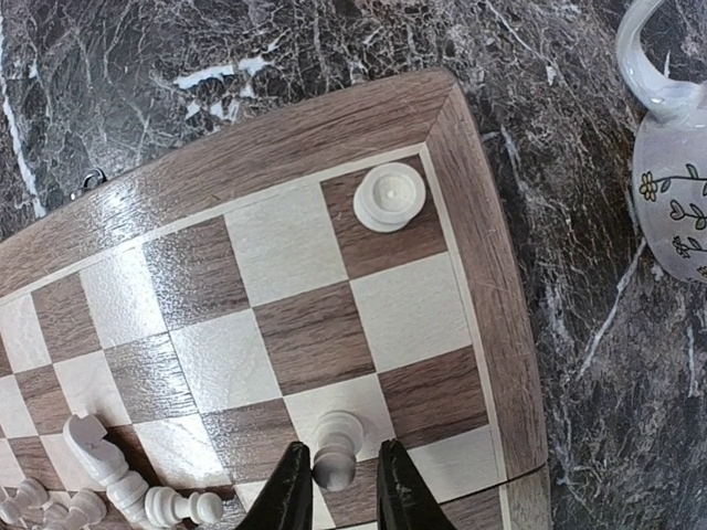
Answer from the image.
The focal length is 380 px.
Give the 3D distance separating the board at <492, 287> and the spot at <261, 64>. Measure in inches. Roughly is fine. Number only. 5
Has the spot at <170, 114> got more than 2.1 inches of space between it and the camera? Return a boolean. True
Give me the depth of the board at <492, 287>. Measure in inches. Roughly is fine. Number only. 4
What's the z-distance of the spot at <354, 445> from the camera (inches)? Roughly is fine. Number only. 4
